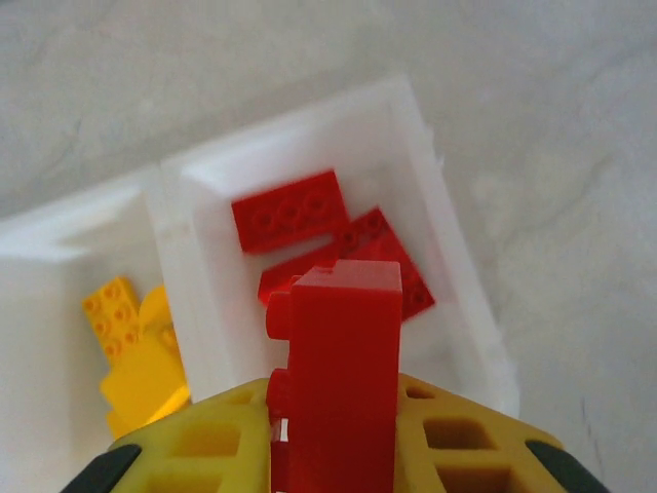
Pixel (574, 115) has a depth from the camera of 236 millimeters.
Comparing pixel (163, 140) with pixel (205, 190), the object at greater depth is pixel (163, 140).
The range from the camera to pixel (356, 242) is 224 millimeters.
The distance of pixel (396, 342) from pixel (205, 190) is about 159 millimeters.
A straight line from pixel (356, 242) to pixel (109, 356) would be 173 millimeters long.
